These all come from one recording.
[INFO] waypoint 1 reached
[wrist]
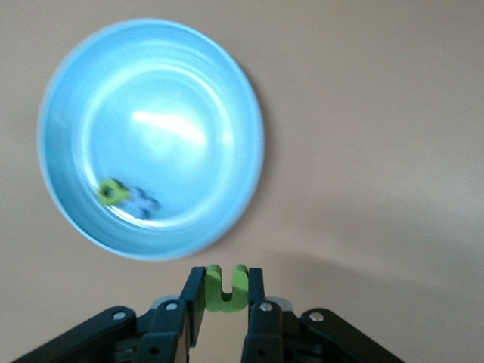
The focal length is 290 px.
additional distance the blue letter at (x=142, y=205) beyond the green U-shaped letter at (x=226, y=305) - 113 mm
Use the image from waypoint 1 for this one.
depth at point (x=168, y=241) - 254 mm
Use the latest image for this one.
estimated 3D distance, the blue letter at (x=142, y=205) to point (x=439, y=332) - 274 mm
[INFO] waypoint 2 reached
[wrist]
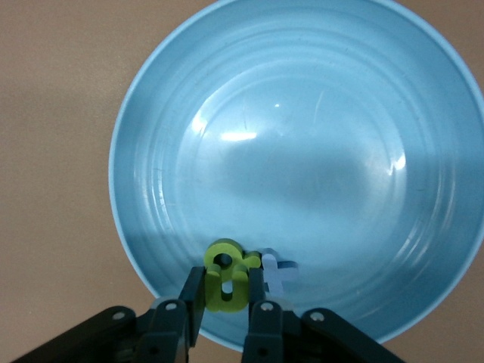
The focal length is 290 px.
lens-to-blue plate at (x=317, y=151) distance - 172 mm
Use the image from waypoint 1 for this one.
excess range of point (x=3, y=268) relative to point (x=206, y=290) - 152 mm
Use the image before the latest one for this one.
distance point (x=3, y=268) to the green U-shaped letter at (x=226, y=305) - 287 mm
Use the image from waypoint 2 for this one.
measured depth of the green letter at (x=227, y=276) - 172 mm
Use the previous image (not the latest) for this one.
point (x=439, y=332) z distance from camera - 238 mm
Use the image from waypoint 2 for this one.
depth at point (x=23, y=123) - 187 mm
